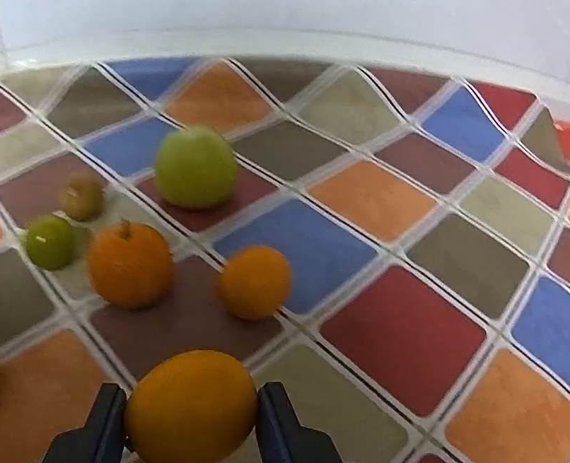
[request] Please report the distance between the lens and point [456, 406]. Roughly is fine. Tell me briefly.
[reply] Close to 18 centimetres.
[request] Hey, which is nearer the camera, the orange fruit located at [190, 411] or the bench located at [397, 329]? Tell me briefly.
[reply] The closer one is the orange fruit.
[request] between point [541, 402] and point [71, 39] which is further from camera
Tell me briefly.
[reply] Point [71, 39] is the more distant one.
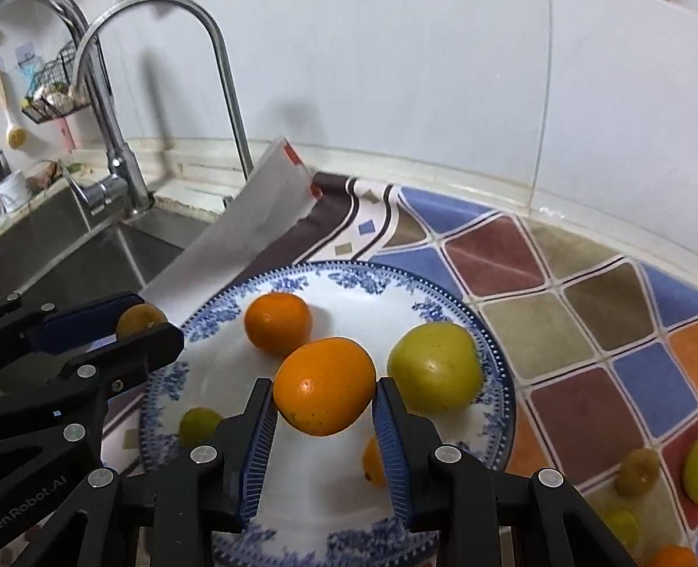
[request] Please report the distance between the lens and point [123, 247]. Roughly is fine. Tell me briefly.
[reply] Close to 39 centimetres.
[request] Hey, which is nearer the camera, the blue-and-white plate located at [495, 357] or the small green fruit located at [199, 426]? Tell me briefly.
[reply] The closer one is the small green fruit.
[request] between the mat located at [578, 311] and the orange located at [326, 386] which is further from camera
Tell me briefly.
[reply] The mat is the more distant one.
